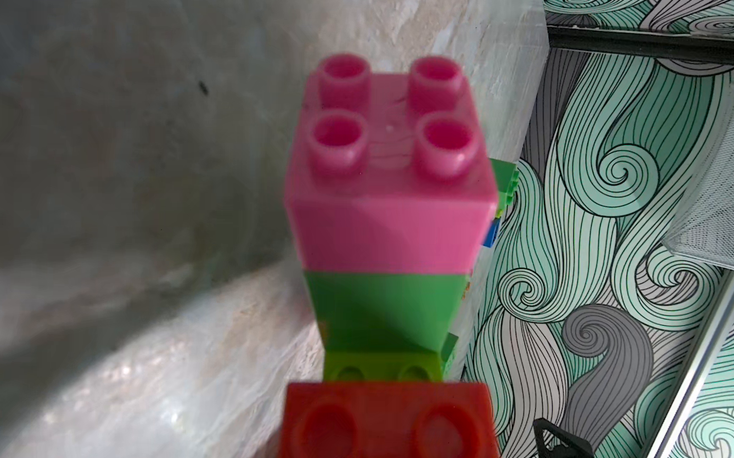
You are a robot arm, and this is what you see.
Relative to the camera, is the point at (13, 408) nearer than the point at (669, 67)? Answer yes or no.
Yes
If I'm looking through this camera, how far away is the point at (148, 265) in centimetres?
Approximately 8.0 centimeters
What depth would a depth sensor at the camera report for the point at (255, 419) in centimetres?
Approximately 13.5 centimeters
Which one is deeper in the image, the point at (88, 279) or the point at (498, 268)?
The point at (498, 268)
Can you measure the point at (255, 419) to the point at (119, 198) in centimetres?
Approximately 9.6 centimeters
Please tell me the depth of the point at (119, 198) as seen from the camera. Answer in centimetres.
Approximately 7.1 centimeters
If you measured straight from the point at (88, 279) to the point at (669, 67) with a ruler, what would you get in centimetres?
Approximately 85.4 centimeters
